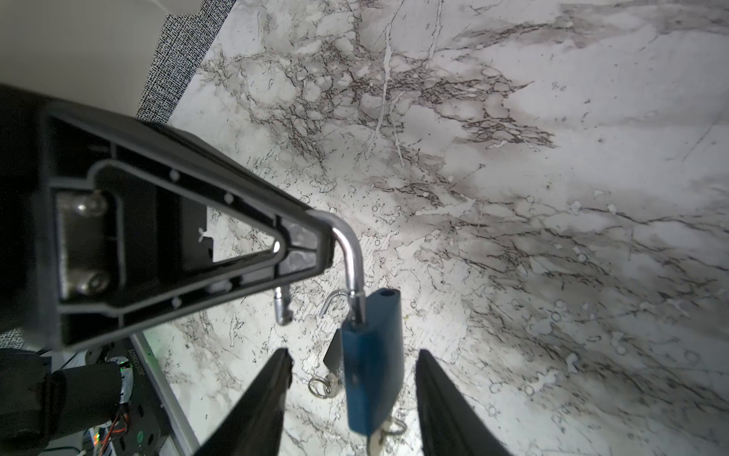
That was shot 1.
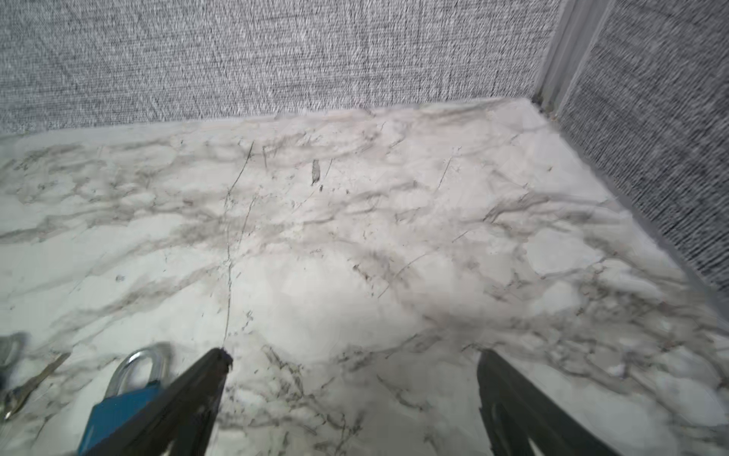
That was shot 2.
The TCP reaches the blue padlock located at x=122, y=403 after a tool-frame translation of 134 mm left, 71 mm down and 28 mm forward.
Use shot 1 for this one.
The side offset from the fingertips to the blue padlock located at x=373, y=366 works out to 7 mm right.
